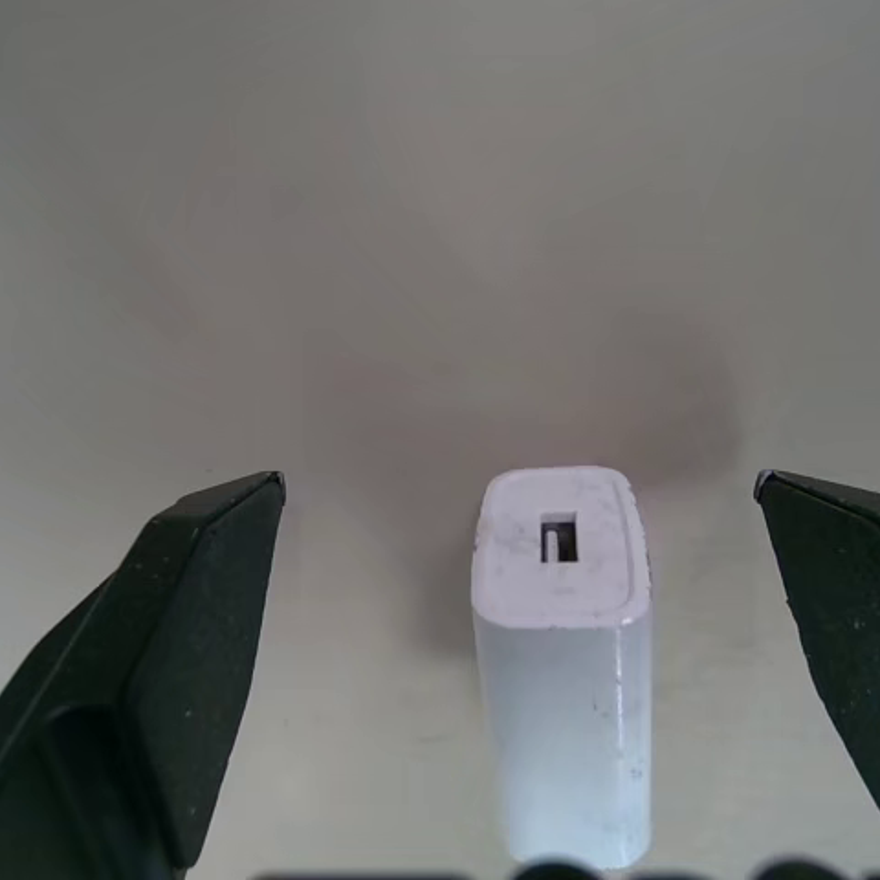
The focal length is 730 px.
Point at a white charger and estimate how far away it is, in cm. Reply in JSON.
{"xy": [558, 567], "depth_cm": 9.8}
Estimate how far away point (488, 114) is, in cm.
9.3
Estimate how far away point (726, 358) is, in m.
0.105
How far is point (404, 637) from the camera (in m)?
0.135
